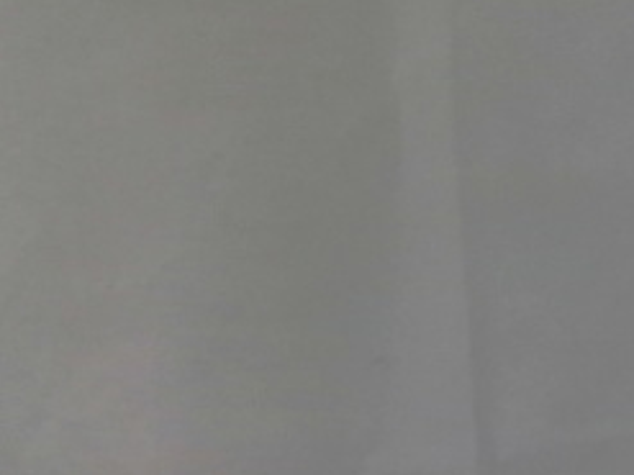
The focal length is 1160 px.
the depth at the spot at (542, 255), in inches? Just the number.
21.2
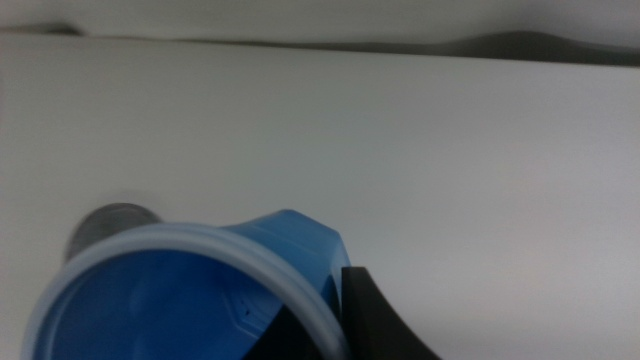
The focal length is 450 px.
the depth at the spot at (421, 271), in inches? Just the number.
12.3
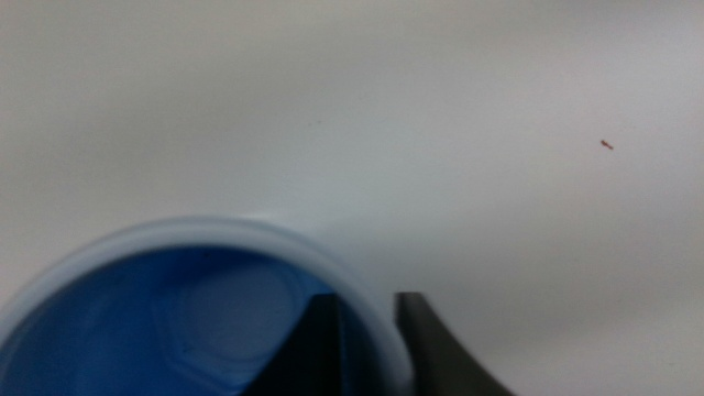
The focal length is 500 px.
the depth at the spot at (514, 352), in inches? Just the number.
6.1
